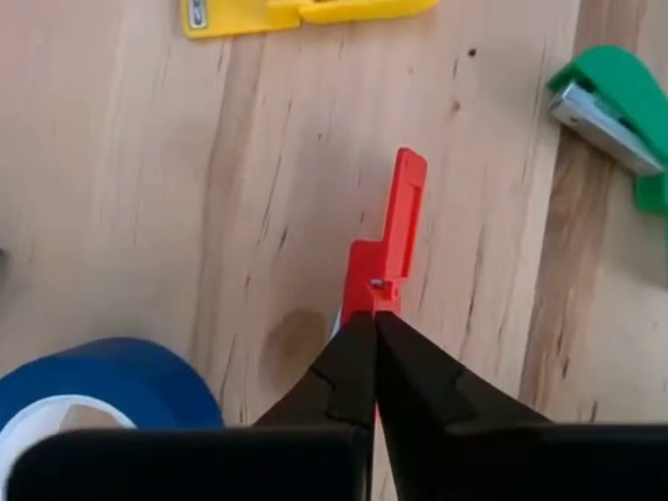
Question: Could you check if the small red stapler @ column 393, row 230 is to the left or right of the green stapler @ column 640, row 132 in this image?
Answer: Left

Question: To put the small red stapler @ column 393, row 230 at the green stapler @ column 640, row 132, which way in the frame must it move? Answer with up or down.
Answer: Up

Question: Is the gripper's fingertip position short of the green stapler @ column 640, row 132 after moving 0.8 cm forward?
Answer: Yes

